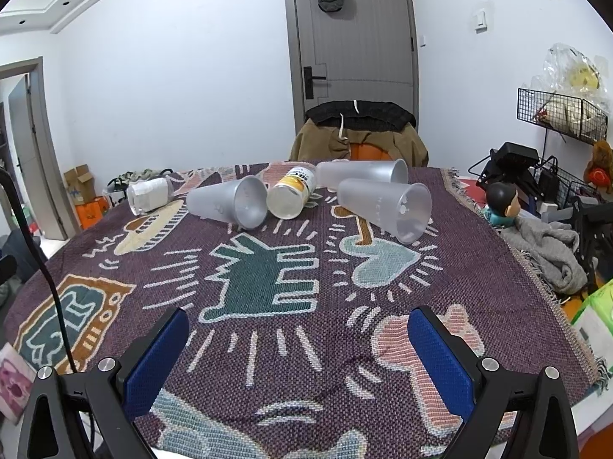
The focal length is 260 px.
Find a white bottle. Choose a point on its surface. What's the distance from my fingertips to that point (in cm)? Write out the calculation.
Where the fingertips would meet: pixel (300, 305), depth ~ 12.9 cm
White bottle: pixel (288, 197), depth ~ 42.1 cm
Forward = object depth - fingertip depth = 42.1 - 12.9 = 29.2 cm
Right of the fingertips ~ -1.7 cm
Down from the fingertips ~ -9.5 cm
Distance = sqrt(forward**2 + right**2 + down**2) = sqrt(29.2**2 + (-1.7)**2 + (-9.5)**2) = 30.8 cm
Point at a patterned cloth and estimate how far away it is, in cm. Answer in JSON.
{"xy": [299, 372], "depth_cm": 19.9}
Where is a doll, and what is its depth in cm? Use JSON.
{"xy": [501, 209], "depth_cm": 33.0}
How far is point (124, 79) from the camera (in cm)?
151.4
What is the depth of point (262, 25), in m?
1.35
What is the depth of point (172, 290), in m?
0.30
